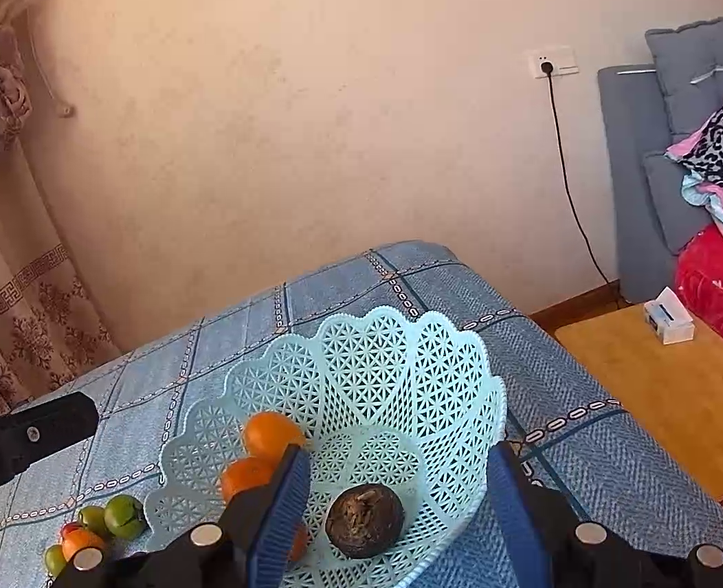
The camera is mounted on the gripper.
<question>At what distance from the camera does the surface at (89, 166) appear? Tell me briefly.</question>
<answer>Roughly 0.981 metres from the viewpoint.</answer>
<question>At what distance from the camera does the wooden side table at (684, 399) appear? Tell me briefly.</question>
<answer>Roughly 0.654 metres from the viewpoint.</answer>
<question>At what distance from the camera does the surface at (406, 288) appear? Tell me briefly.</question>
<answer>Roughly 0.417 metres from the viewpoint.</answer>
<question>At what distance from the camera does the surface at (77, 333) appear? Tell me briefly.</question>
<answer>Roughly 1.046 metres from the viewpoint.</answer>
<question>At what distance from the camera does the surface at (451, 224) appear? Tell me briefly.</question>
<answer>Roughly 1.242 metres from the viewpoint.</answer>
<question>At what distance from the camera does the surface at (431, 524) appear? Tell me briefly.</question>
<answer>Roughly 0.183 metres from the viewpoint.</answer>
